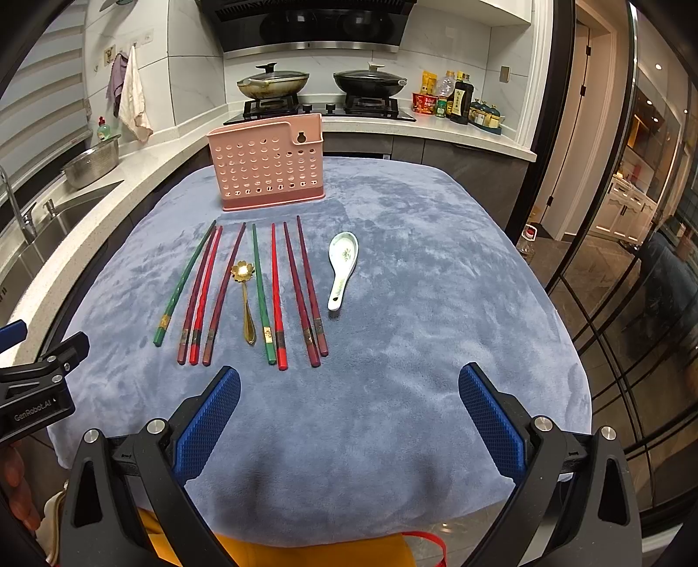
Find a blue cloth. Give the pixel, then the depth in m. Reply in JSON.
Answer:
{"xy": [414, 283], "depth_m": 0.303}

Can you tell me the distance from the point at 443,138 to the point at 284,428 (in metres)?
1.014

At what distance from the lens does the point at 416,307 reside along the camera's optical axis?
0.916 ft

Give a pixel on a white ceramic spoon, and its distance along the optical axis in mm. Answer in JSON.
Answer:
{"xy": [343, 267], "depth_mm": 316}

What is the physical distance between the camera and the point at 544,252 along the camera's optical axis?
1.765 meters

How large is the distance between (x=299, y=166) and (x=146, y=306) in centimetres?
30.9

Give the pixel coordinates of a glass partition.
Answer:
(633, 240)

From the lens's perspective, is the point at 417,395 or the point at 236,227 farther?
the point at 236,227

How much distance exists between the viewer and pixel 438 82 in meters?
1.079

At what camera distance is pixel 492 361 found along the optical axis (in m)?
0.233

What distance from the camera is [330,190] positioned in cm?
46.9

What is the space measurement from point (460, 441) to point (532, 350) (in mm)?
137

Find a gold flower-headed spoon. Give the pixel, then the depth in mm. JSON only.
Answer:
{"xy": [246, 297], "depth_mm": 285}

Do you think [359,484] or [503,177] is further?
[503,177]

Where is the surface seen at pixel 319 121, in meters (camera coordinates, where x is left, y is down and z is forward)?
(0.053, -0.291, 0.392)

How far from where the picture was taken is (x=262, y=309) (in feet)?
0.892

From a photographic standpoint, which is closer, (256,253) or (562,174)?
(256,253)

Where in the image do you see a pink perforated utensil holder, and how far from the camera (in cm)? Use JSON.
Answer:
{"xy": [268, 162], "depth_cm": 38.0}

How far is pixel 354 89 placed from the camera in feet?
2.944

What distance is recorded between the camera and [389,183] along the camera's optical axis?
1.611ft

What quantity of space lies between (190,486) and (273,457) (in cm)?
7.7

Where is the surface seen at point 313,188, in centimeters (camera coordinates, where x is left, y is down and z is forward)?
(6.4, -18.0, 43.7)
